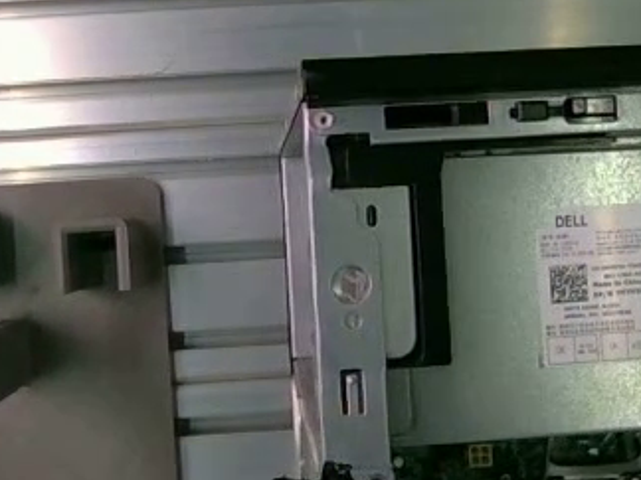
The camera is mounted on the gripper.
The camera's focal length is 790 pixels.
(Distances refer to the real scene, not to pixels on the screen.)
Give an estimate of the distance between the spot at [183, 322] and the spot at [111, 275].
1.6 inches

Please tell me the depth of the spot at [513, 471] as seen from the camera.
14.2 inches

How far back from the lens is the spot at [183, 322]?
14.4 inches

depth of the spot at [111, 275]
13.7 inches

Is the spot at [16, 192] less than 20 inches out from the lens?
yes

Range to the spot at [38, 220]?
13.9 inches

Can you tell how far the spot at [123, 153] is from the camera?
14.3 inches

